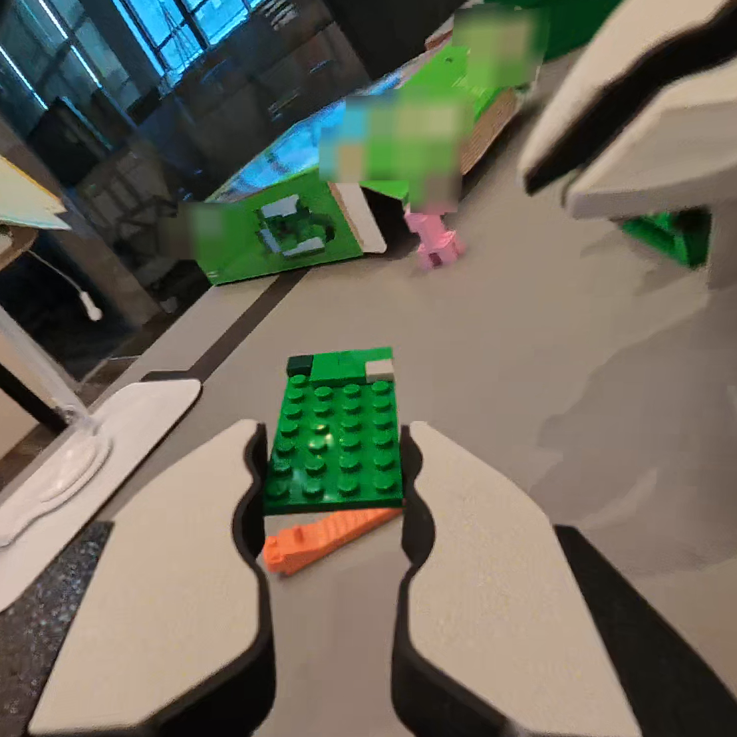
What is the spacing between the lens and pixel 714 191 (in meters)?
0.118

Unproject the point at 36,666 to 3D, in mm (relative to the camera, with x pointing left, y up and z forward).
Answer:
(43, -38, 60)

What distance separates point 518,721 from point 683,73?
0.138 m

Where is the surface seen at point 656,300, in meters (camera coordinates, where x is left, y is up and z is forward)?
(-0.121, 0.024, 0.249)

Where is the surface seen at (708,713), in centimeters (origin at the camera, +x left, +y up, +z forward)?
(-4.1, -4.2, 6.1)

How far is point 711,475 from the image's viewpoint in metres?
0.170

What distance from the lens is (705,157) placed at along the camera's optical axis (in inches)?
4.52

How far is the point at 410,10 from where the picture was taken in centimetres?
158.1

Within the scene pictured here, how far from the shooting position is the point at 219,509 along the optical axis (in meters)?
0.091

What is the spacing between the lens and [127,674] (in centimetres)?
6.0

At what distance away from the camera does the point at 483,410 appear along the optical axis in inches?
9.61

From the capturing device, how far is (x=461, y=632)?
6.9cm

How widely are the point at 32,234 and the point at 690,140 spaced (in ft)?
1.473

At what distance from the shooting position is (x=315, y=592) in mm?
202
